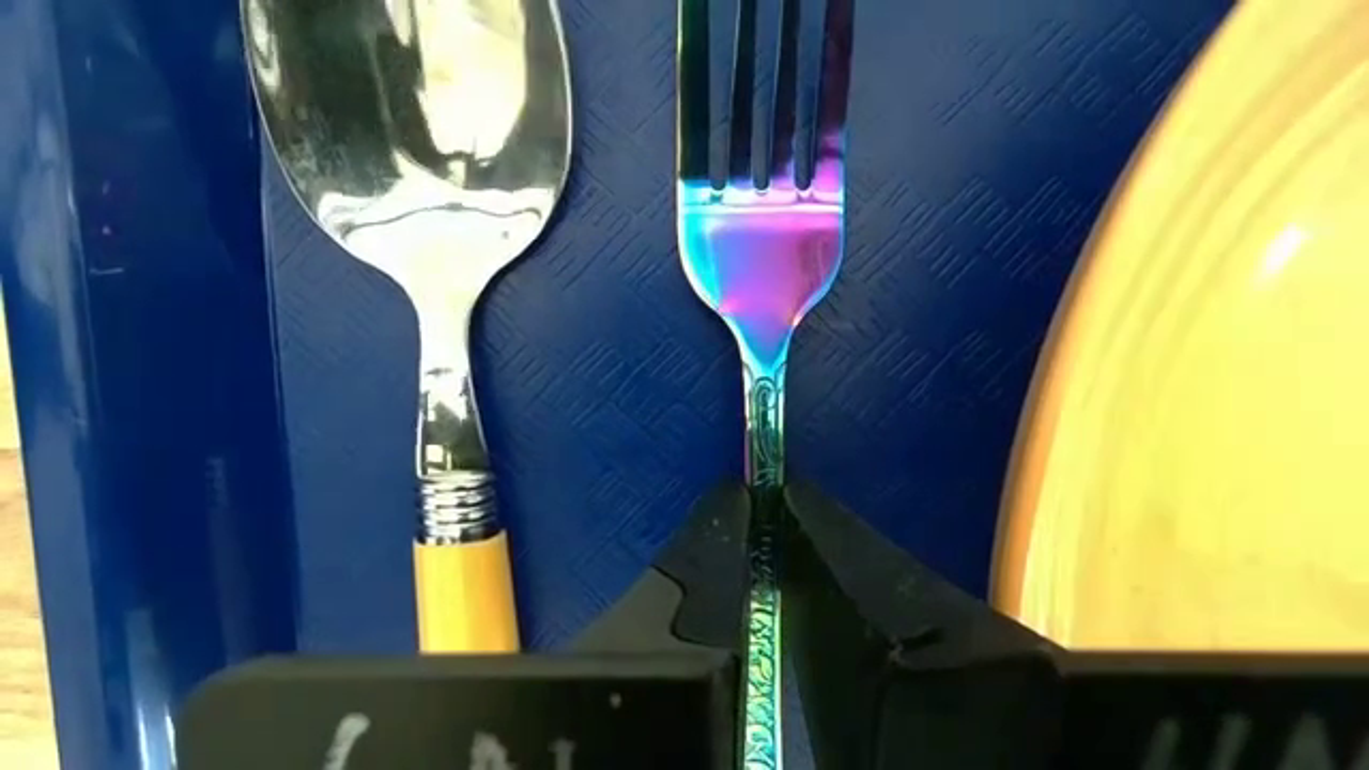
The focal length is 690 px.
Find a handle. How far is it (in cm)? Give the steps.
Position in the image: (463, 576)
Opposite edges: (418, 598), (512, 592)
Apparent span = √((512 − 418)² + (598 − 592)²) = 94 px
True span ≈ 1.5 cm
Distance = focal length × true span / apparent span = 690 × 1.5 / 94 = 11.0 cm
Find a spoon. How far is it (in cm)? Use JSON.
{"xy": [411, 86], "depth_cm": 10.2}
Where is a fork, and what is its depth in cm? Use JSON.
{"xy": [758, 217], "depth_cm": 10.3}
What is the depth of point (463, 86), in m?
0.10
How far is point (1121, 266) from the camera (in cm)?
10.6
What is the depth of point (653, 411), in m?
0.11
